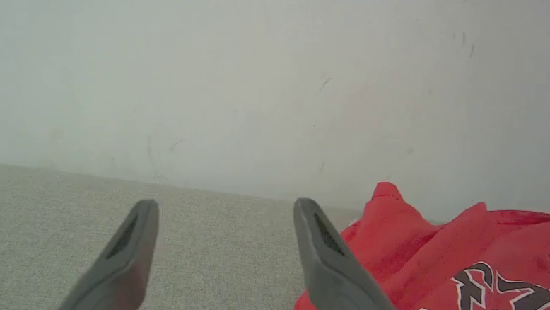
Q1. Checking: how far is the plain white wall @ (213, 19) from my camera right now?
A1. 44.7 cm

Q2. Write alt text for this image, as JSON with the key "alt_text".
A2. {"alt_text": "Gripper fingers above a grey surface, with a crumpled red cloth at the lower right and a pale wall behind"}

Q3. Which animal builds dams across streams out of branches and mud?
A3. The beaver

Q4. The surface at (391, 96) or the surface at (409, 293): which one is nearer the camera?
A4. The surface at (409, 293)

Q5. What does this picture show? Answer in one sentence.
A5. A gripper's two dark fingers reach over a speckled grey surface beside a crumpled red cloth with a black and white design, with a scuffed pale wall behind.

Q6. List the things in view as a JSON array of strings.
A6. ["red cloth with a black and white design", "grey speckled surface", "pale wall with scuff marks", "two gripper fingers"]

